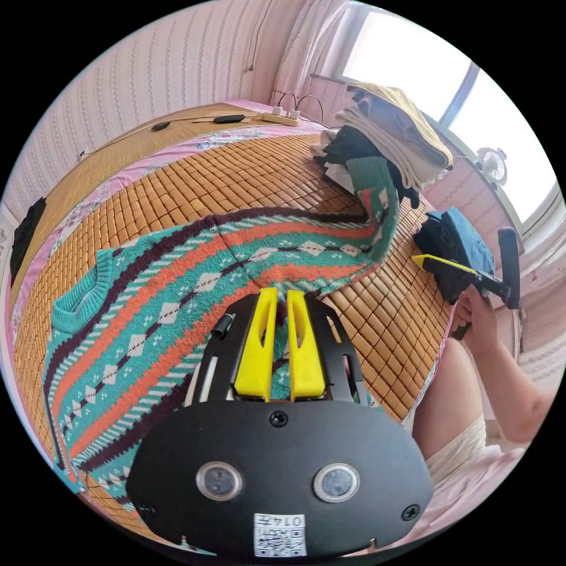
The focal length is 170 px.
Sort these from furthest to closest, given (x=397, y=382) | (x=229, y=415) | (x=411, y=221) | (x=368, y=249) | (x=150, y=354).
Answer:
1. (x=411, y=221)
2. (x=368, y=249)
3. (x=397, y=382)
4. (x=150, y=354)
5. (x=229, y=415)

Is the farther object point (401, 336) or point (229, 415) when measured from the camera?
point (401, 336)

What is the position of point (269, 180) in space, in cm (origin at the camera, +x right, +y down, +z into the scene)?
(-4.5, -28.1, 38.0)

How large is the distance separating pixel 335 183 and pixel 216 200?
0.34 m

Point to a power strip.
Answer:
[283,119]

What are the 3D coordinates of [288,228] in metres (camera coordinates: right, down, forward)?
(0.004, -0.112, 0.301)

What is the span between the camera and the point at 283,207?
0.35 meters

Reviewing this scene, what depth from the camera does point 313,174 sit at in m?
0.43

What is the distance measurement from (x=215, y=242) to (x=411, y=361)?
1.433ft

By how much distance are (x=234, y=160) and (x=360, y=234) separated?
0.42 metres

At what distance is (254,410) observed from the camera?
48 mm

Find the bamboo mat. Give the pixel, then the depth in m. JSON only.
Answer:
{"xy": [236, 171], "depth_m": 0.376}

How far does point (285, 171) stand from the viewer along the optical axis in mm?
409

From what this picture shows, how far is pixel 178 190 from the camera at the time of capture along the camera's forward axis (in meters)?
0.32

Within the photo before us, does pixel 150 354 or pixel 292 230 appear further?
pixel 292 230

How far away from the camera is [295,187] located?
38.4cm

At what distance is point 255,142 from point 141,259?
57.1cm

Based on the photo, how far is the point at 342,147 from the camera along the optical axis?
33.1 cm

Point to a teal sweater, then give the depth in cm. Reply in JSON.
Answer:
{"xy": [177, 295], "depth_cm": 21.3}

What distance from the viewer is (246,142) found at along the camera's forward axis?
46.2 centimetres
